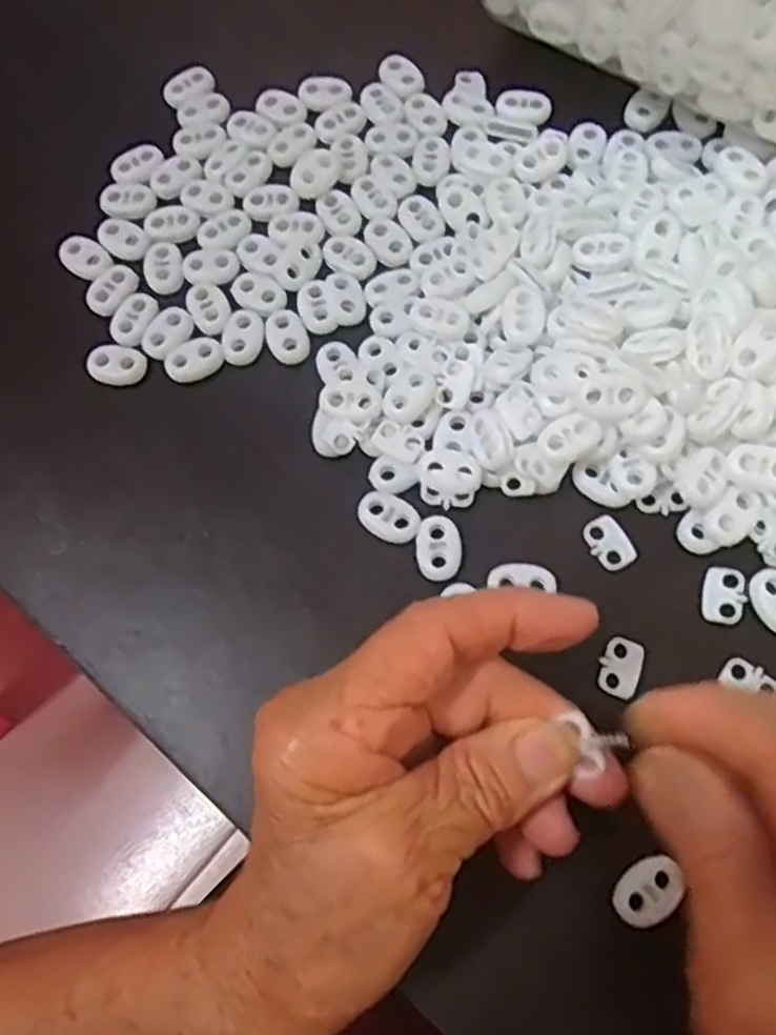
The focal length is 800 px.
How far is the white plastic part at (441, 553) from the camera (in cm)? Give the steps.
Edge pixels: (438, 515), (438, 582)
True size ~ 2.3 cm
Size in pixels = 582 - 515 = 67 px
Depth = focal length * true size / size in pixels = 800 * 2.3 / 67 = 27.5 cm
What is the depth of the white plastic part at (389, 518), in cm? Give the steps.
Edge pixels: (359, 502), (418, 531)
True size ~ 2.3 cm
Size in pixels = sqrt((418 - 359)**2 + (531 - 502)**2) = 66 px
Depth = focal length * true size / size in pixels = 800 * 2.3 / 66 = 27.9 cm
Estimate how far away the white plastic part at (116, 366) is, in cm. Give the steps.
Edge pixels: (85, 365), (148, 365)
True size ~ 2.4 cm
Size in pixels = 148 - 85 = 63 px
Depth = focal length * true size / size in pixels = 800 * 2.4 / 63 = 30.5 cm
